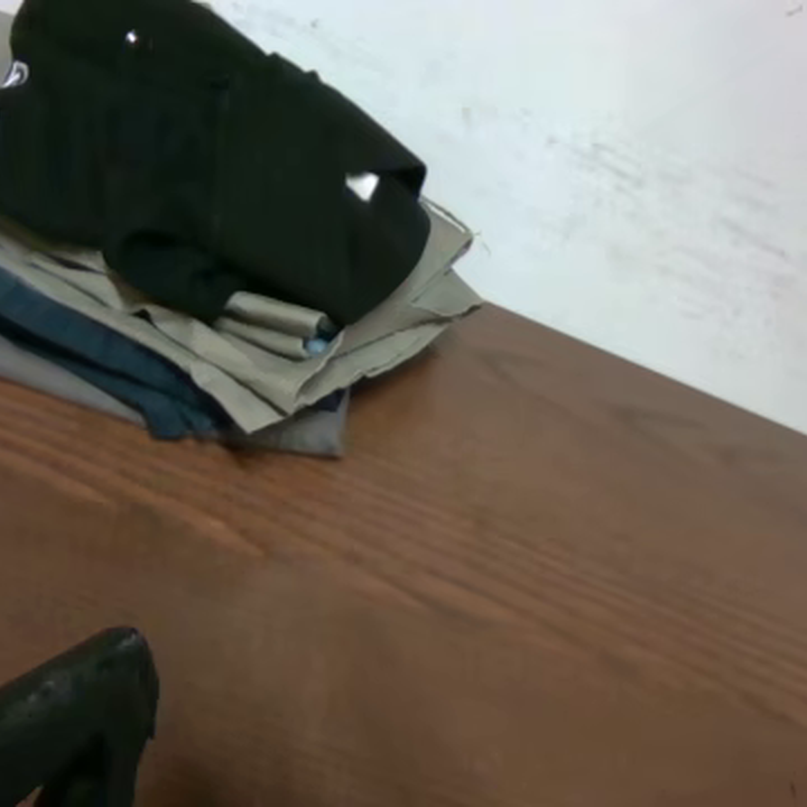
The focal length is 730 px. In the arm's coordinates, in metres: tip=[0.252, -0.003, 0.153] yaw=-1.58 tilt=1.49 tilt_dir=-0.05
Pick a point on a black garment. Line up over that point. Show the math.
Black garment: at (162, 146)
Spot straight below the gripper: below the image
Error right in the image ≈ -0.143 m
Error up in the image ≈ 0.277 m
Image right, in the arm's axes = (cos(yaw), sin(yaw)) = (cos(-1.58), sin(-1.58)) = (-0.009, -1.000)
Image up, in the arm's axes = (-sin(yaw), cos(yaw)) = (1.000, -0.009)
Move = error right × image right + error up × image up = -0.143 × (-0.009, -1.000) + 0.277 × (1.000, -0.009) = (0.278, 0.141) m
New position = tip + move = (0.252, -0.003) + (0.278, 0.141) = (0.530, 0.138) m
Distance to move = √(0.278² + 0.141²) = 0.312 m
Lined up before the move (within 0.02 m)? 0.312 ≥ 0.02, so no
